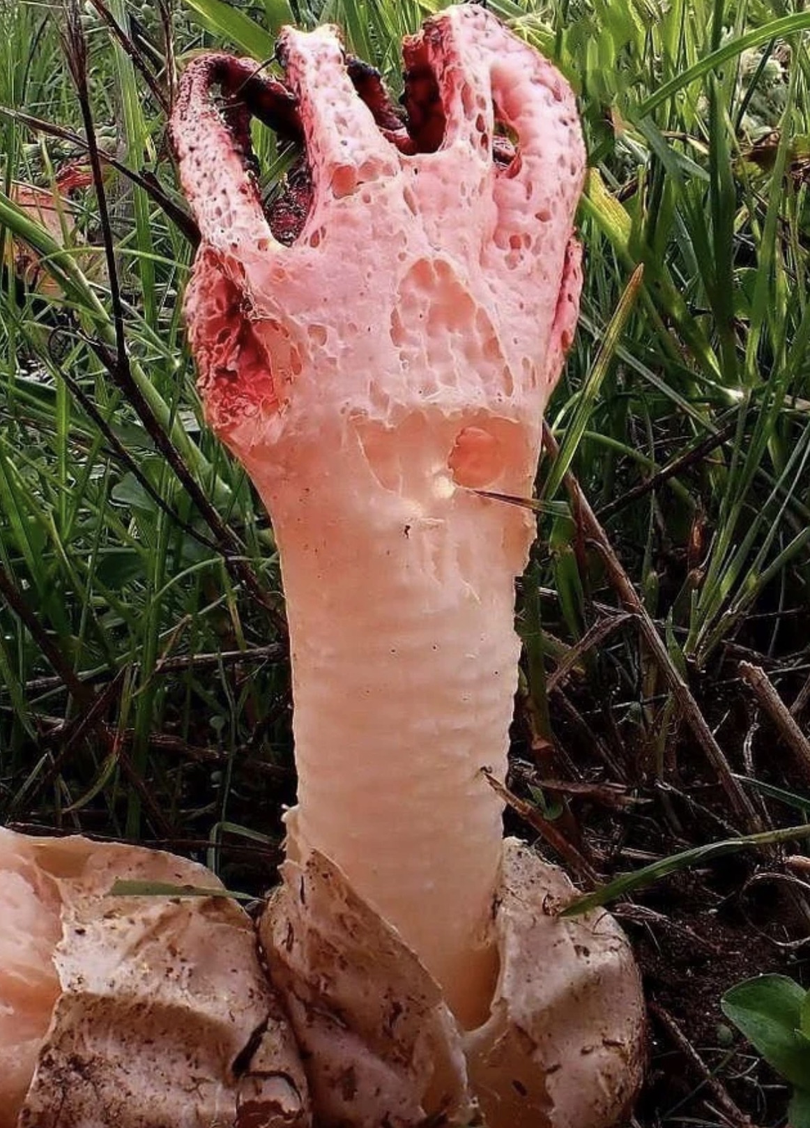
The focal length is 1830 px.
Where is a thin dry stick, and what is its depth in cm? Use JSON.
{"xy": [654, 645], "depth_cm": 18.7}
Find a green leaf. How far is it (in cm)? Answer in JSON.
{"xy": [171, 890], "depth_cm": 16.5}
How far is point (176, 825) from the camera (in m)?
0.210
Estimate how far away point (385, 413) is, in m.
0.152
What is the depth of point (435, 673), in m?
0.157
